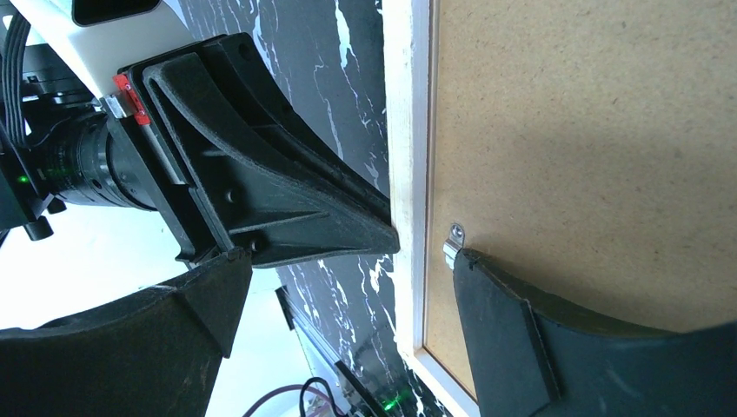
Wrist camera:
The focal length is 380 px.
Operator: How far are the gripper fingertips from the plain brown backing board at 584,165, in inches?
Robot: 3.5
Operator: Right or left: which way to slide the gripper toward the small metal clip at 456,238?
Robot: right
